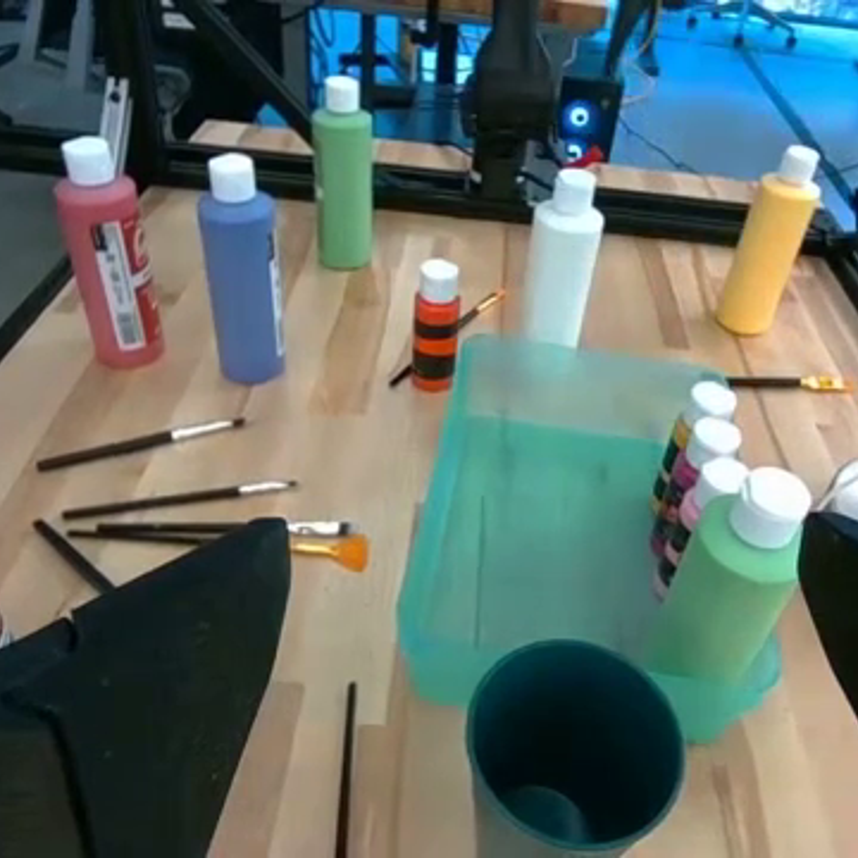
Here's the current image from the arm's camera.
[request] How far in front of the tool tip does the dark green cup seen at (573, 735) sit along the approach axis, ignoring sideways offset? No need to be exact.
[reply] 18 cm
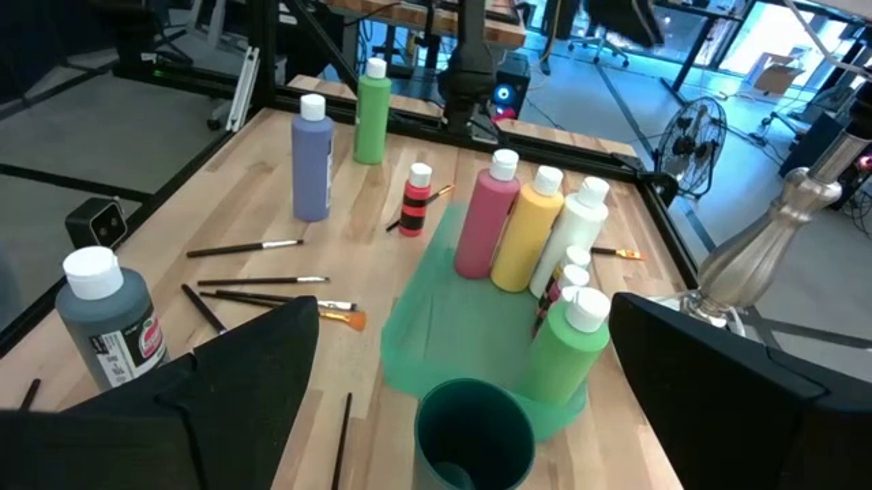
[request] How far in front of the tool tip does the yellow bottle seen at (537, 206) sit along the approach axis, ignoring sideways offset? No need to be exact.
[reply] 36 cm
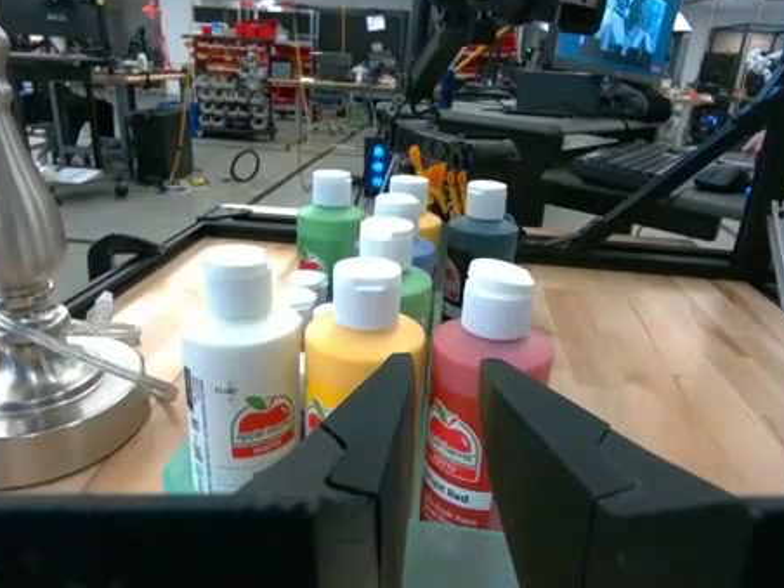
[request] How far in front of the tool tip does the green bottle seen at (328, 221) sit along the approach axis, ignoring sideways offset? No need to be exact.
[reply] 32 cm
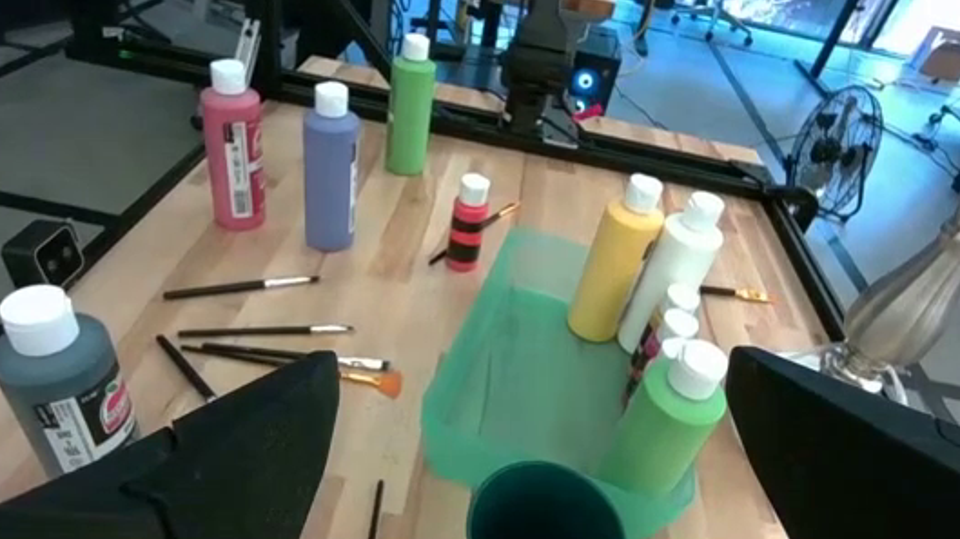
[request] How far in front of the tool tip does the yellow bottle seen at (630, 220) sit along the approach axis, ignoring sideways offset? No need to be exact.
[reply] 36 cm
